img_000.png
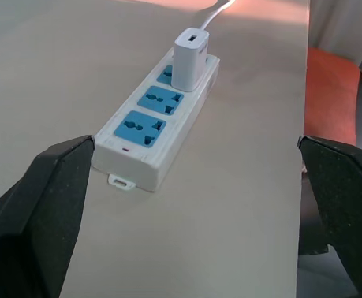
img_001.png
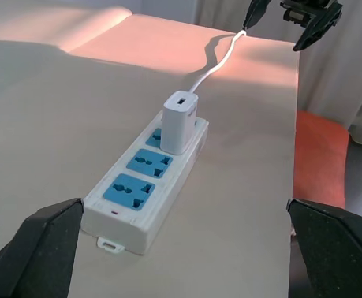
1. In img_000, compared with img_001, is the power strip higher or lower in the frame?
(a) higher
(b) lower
a
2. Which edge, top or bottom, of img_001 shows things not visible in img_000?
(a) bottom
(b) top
b
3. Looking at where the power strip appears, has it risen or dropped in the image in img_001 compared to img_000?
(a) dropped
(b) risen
a
